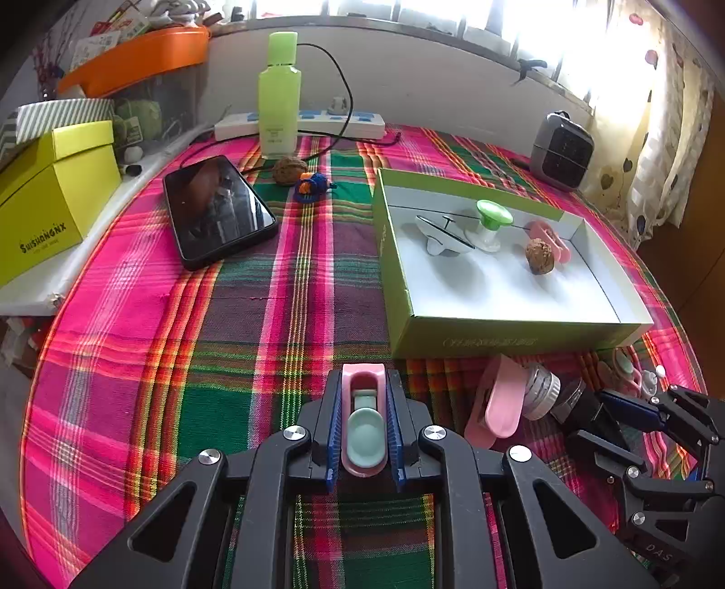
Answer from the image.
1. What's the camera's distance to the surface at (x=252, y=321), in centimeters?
around 14.5cm
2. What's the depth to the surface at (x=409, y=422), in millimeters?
around 84mm
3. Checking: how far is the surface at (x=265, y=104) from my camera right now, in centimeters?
around 22.3cm
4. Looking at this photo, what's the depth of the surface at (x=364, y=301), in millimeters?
around 161mm
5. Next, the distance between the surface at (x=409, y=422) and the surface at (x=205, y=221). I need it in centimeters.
around 19.3cm
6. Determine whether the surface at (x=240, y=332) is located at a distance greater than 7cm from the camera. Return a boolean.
true
